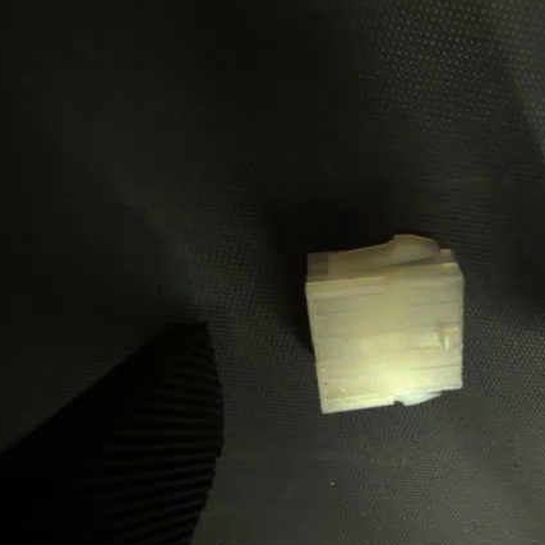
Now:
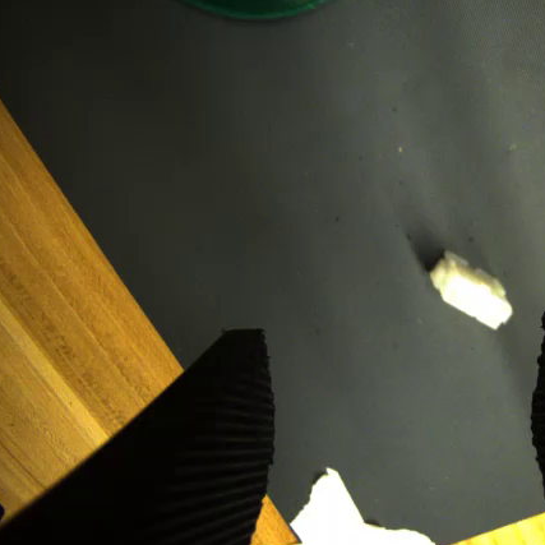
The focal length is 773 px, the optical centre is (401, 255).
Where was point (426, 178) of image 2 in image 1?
out of view
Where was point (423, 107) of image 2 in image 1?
out of view
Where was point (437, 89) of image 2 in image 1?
out of view
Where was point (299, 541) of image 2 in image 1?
out of view
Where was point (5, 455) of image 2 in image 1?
out of view
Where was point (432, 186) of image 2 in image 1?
out of view
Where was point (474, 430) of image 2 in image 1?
out of view
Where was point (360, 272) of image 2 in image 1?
out of view
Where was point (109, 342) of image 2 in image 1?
out of view
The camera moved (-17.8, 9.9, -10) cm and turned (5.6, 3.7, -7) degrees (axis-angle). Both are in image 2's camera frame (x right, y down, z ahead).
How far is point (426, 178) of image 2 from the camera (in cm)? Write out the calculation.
In image 1: out of view, so can't triangulate
Depth ~ 28.3 cm
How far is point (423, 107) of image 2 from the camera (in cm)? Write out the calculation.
In image 1: out of view, so can't triangulate
Depth ~ 27.2 cm
